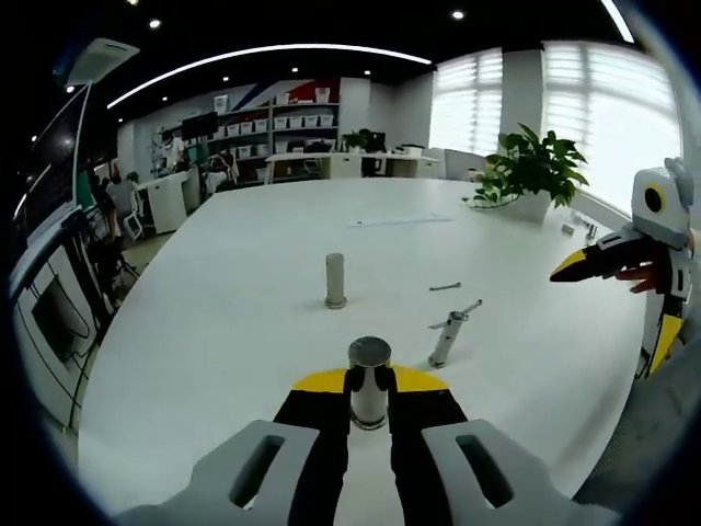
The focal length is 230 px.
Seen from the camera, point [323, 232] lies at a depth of 46.3 cm.
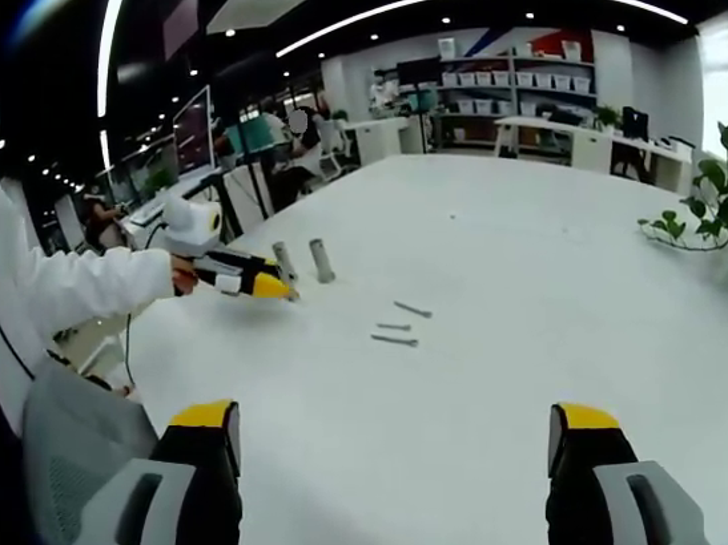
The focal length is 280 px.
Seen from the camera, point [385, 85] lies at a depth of 403.0 cm.
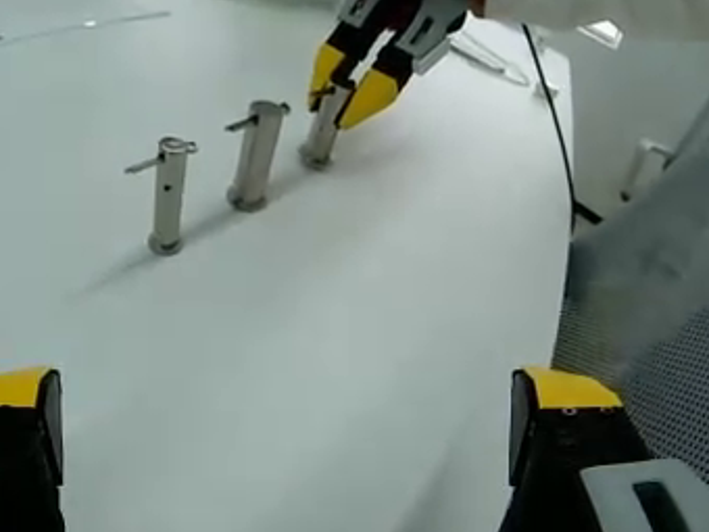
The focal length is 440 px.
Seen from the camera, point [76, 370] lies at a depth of 15.4 cm.
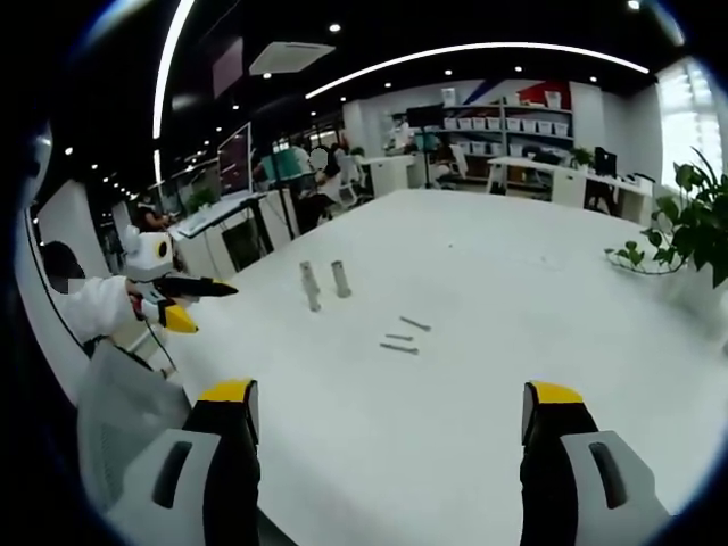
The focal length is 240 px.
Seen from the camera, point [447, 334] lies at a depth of 31.7 cm.
